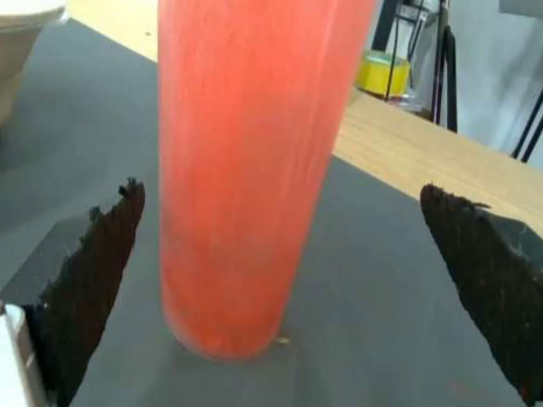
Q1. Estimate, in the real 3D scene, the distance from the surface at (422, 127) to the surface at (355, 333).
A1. 358 mm.

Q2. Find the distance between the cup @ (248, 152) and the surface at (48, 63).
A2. 331 mm.

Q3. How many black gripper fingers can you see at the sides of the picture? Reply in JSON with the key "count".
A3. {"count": 2}

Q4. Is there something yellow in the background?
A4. Yes, there is.

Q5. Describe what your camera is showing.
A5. A tall red-orange cylindrical object stands on a dark grey surface between two worn black gripper fingers, with a light wooden surface, a yellow item and black stands or legs behind it, and part of a whitish object at the upper left.

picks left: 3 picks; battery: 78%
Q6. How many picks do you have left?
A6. 3 picks

